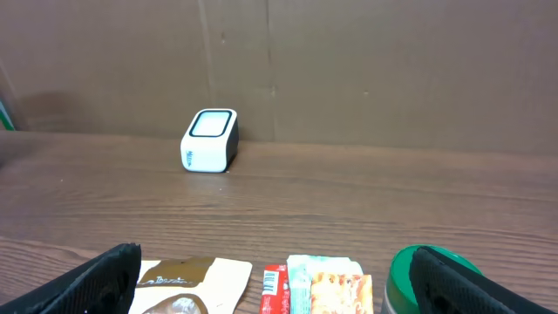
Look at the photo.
Depth reading at the printed barcode?
1: 30 centimeters 2: 318 centimeters 3: 67 centimeters 4: 145 centimeters
1: 30 centimeters
Homework: given the wrist camera view, must the robot's hand move up or down to point directly at the printed barcode?
1: up 2: down
2: down
